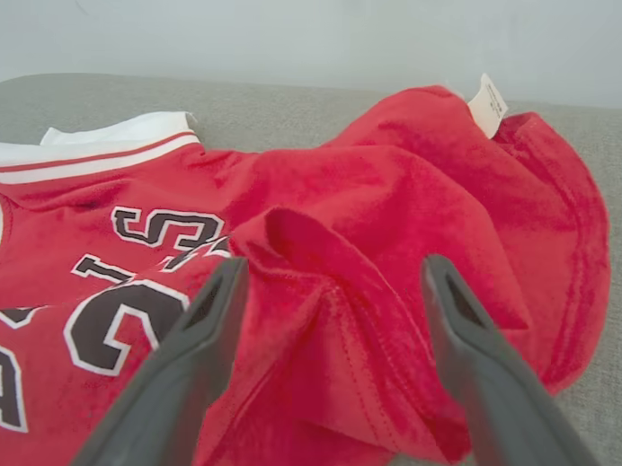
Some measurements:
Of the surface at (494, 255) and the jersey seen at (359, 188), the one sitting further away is the jersey seen at (359, 188).
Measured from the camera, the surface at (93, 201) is 25.6 cm away.
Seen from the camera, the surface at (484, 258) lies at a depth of 16.8 cm.
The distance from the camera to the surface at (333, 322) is 15.9 cm.
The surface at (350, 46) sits 45.6 cm from the camera.
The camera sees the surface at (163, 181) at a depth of 25.5 cm.
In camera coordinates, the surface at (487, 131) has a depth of 21.7 cm.
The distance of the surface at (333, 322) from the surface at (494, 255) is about 6.8 cm.
